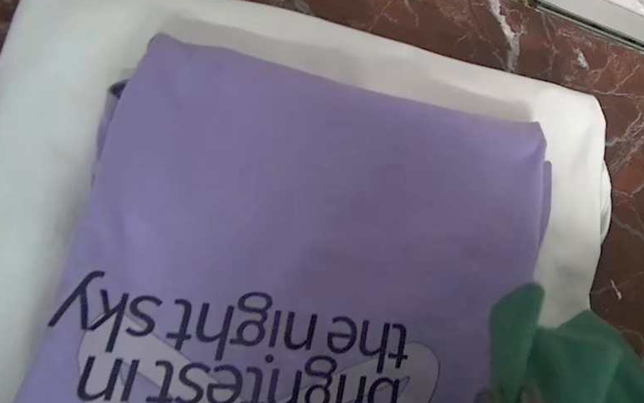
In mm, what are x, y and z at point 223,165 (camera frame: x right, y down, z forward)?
(-37, -16, 265)

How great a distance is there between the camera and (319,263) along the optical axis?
0.867 feet

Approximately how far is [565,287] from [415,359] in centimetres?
9.3

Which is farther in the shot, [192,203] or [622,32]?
[622,32]

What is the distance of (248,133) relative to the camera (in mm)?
267

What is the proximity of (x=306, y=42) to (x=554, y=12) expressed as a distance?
188mm

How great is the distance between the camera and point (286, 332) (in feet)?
0.847

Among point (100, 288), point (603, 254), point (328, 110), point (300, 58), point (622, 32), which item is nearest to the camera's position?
point (100, 288)

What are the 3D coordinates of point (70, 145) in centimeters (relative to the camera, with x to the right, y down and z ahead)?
(-9.4, -2.4, 27.1)

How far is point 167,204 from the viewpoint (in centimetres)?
25.8

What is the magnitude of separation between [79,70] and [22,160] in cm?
3.9

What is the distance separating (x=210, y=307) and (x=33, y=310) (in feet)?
0.193

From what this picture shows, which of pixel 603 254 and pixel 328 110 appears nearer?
pixel 328 110

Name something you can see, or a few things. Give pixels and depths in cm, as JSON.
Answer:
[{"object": "lilac t-shirt", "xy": [276, 227], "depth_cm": 26.5}]

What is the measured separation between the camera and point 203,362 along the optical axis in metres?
0.255

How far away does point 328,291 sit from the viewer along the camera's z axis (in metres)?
0.263

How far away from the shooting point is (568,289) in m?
0.291

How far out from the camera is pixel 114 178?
0.830 ft
